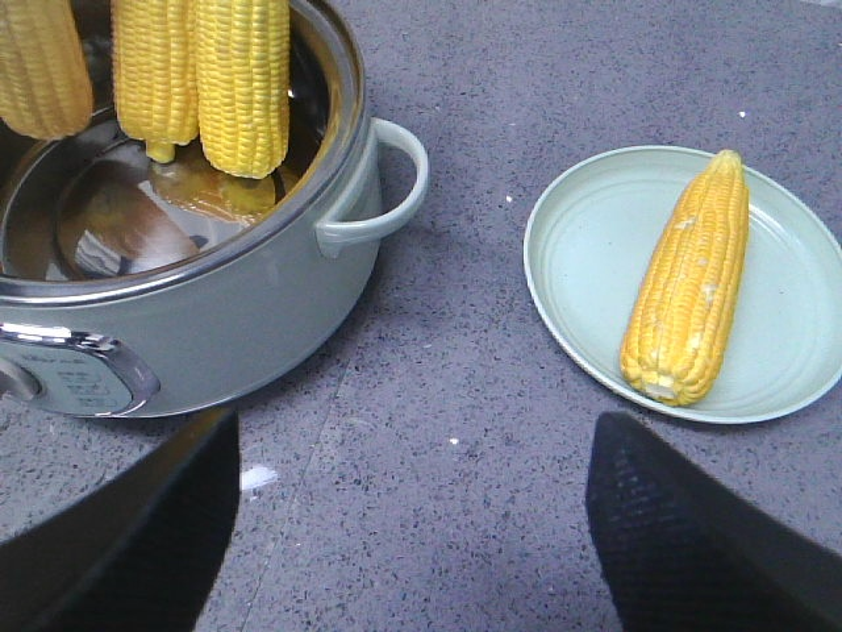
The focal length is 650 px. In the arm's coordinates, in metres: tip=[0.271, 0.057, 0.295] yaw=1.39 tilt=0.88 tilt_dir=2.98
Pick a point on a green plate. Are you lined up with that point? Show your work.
Green plate: pixel (595, 227)
Spot straight below the gripper: (416, 588)
Offset right in the image ≈ 0.114 m
Offset up in the image ≈ 0.219 m
Image right, in the arm's axes = (cos(yaw), sin(yaw)) = (cos(1.39), sin(1.39)) = (0.180, 0.984)
Image up, in the arm's axes = (-sin(yaw), cos(yaw)) = (-0.984, 0.180)
Move = offset right × image right + offset up × image up = 0.114 × (0.180, 0.984) + 0.219 × (-0.984, 0.180) = (-0.195, 0.152) m
Target = tip + move = (0.271, 0.057) + (-0.195, 0.152) = (0.076, 0.209) m
Distance to move = √((-0.195)² + 0.152²) = 0.247 m
Lined up (within 0.02 m)? 0.247 ≥ 0.02, so no
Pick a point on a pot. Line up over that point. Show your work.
Pot: pixel (171, 312)
Spot straight below the gripper: (416, 588)
Offset right in the image ≈ -0.102 m
Offset up in the image ≈ 0.091 m
Image right, in the arm's axes = (cos(yaw), sin(yaw)) = (cos(1.39), sin(1.39)) = (0.180, 0.984)
Image up, in the arm's axes = (-sin(yaw), cos(yaw)) = (-0.984, 0.180)
Move = offset right × image right + offset up × image up = -0.102 × (0.180, 0.984) + 0.091 × (-0.984, 0.180) = (-0.108, -0.084) m
Target = tip + move = (0.271, 0.057) + (-0.108, -0.084) = (0.163, -0.027) m
Distance to move = √((-0.108)² + (-0.084)²) = 0.137 m
Lined up before the move (within 0.02 m)? 0.137 ≥ 0.02, so no
